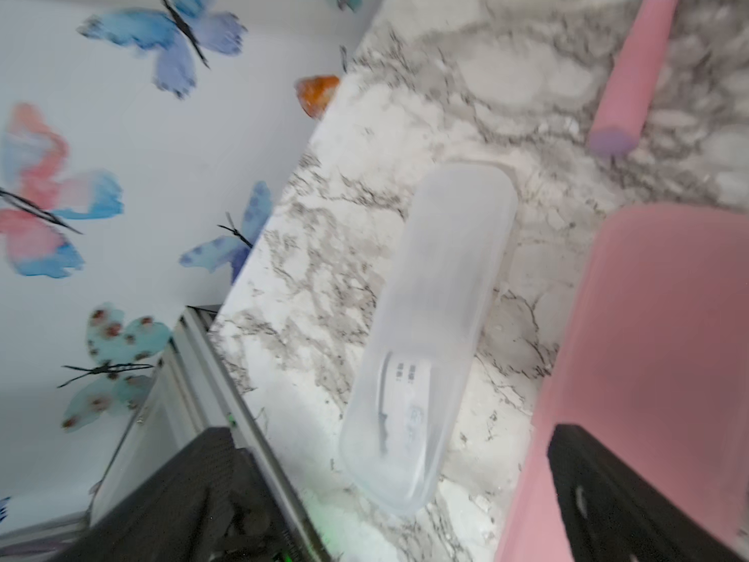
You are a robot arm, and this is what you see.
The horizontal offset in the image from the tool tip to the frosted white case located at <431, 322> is 0.03 metres right.
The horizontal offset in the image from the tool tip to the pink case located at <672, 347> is 0.14 metres right.
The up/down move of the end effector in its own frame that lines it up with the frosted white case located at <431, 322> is 0.06 metres down.
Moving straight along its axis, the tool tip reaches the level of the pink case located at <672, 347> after 0.07 metres.
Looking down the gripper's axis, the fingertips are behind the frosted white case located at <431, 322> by 0.13 metres.
